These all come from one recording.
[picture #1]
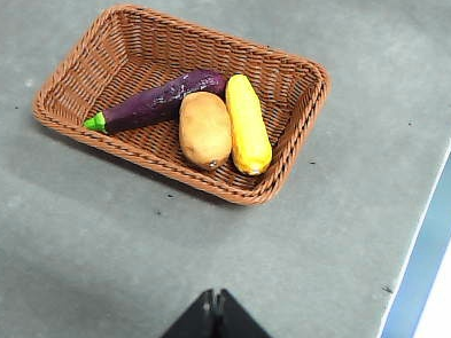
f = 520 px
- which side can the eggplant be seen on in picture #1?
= left
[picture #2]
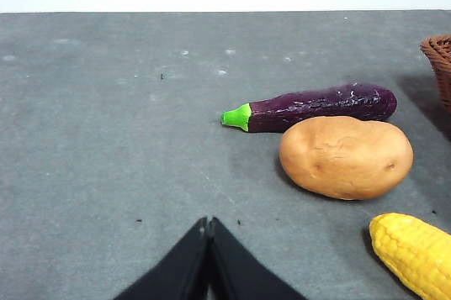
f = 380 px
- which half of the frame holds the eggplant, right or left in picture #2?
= right
